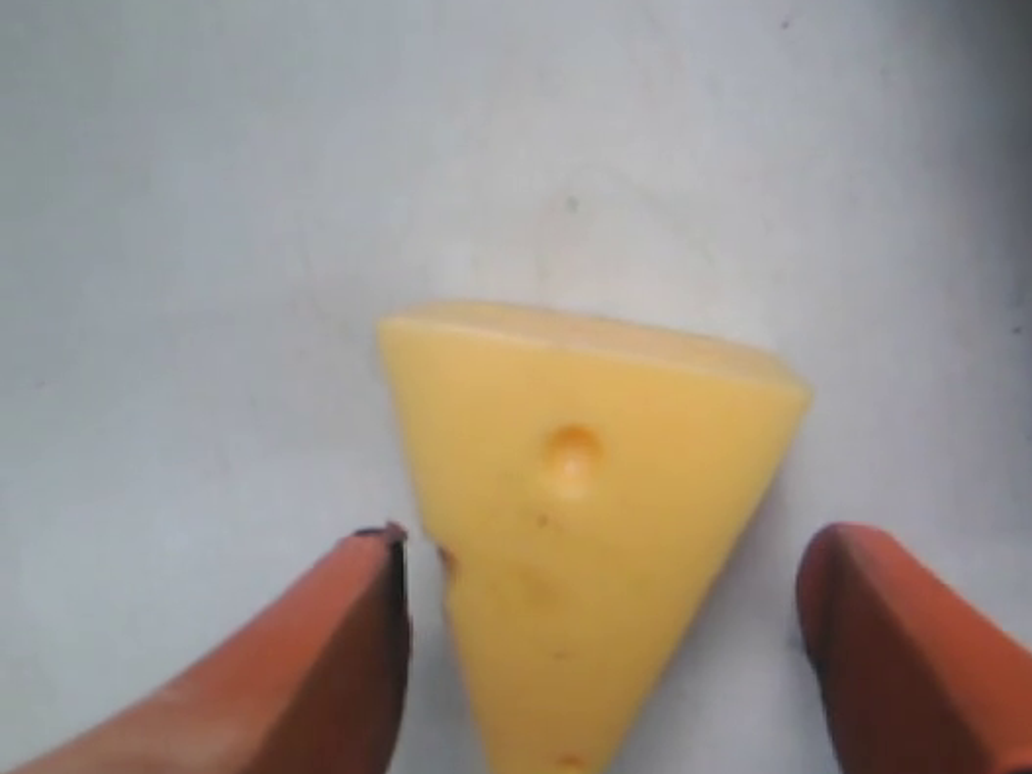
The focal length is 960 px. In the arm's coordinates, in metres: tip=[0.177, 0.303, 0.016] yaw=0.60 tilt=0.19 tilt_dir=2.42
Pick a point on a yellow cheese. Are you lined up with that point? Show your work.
Yellow cheese: at (580, 537)
Going straight down, the gripper lands at: (619, 595)
Offset right in the picture ≈ -0.004 m
Offset up in the picture ≈ 0.010 m
Picture right, in the arm's axes = (cos(yaw), sin(yaw)) = (cos(0.60), sin(0.60)) = (0.825, 0.565)
Picture up, in the arm's axes = (-sin(yaw), cos(yaw)) = (-0.565, 0.825)
Move = offset right × picture right + offset up × picture up = -0.004 × (0.825, 0.565) + 0.010 × (-0.565, 0.825) = (-0.009, 0.006) m
Target = tip + move = (0.177, 0.303) + (-0.009, 0.006) = (0.168, 0.309) m
Length of the move = √((-0.009)² + 0.006²) = 0.011 m
Lined up (within 0.02 m)? 0.011 < 0.02, so yes
